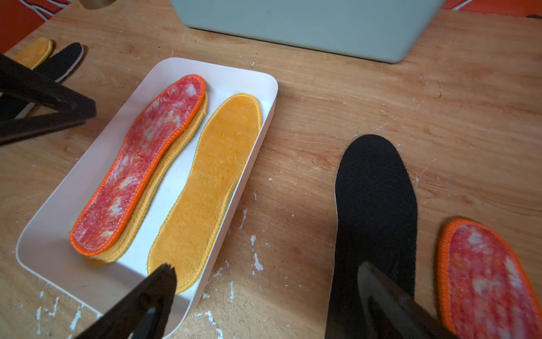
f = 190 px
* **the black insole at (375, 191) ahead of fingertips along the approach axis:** 11.1 cm.
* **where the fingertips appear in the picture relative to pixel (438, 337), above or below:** Above.
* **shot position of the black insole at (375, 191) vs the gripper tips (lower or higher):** Higher.
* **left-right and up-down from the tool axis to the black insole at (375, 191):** 11.8 cm to the right, 2.8 cm down.
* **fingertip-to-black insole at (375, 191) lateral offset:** 11.8 cm to the right.
